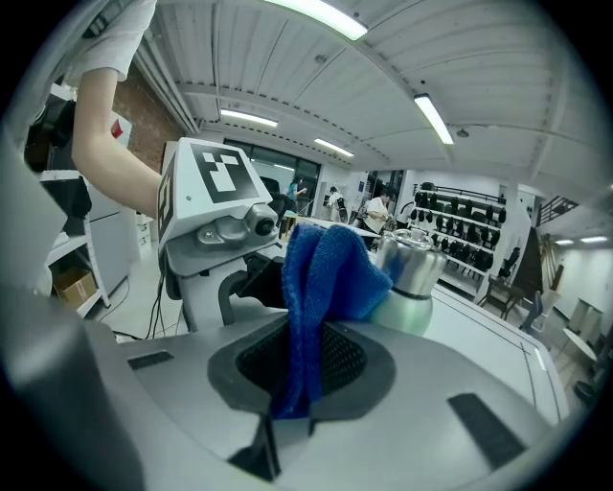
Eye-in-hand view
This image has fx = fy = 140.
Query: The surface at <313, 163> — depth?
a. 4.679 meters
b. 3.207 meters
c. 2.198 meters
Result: a
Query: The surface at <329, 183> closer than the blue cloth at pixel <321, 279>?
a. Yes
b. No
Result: b
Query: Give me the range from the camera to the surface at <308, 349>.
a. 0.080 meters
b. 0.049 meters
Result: a
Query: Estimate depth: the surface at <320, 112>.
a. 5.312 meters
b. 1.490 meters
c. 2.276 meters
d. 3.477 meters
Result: c
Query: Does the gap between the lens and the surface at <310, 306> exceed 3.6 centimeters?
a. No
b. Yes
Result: b
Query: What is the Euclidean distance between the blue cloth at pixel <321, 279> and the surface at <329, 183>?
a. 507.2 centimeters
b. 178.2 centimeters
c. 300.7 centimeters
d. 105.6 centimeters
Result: a
